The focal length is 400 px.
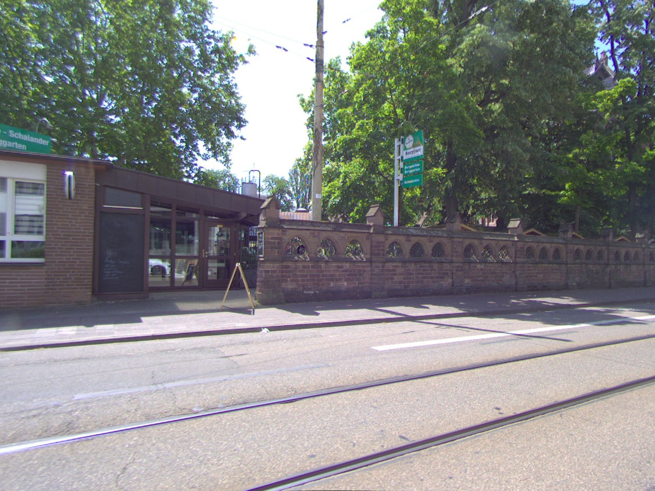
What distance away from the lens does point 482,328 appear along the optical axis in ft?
27.0

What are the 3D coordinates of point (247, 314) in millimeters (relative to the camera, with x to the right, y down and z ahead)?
(-1744, 1463, 8913)

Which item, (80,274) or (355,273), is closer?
(80,274)

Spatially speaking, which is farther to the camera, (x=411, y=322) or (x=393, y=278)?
(x=393, y=278)

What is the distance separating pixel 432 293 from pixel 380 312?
4287 millimetres

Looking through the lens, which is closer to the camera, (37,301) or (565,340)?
(565,340)

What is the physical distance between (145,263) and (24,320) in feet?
11.1

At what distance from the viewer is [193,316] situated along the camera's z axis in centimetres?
857

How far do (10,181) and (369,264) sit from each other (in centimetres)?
934

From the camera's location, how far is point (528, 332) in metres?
7.79

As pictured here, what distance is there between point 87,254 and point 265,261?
426cm

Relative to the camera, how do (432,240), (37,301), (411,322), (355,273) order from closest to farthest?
(411,322) < (37,301) < (355,273) < (432,240)

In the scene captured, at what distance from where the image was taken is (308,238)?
1166cm

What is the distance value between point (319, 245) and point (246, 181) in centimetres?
6682

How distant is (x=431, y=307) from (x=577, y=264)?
11.4 m

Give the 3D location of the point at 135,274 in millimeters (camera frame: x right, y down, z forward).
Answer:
(-5070, 745, 10794)

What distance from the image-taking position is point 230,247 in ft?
43.2

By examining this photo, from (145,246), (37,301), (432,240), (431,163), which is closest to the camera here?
(37,301)

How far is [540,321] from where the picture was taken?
9273 millimetres

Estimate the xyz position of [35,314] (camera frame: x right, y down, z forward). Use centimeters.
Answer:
(-591, 134, 833)

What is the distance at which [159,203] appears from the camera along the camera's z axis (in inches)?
556

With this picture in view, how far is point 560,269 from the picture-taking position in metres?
17.6

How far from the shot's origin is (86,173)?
32.7ft
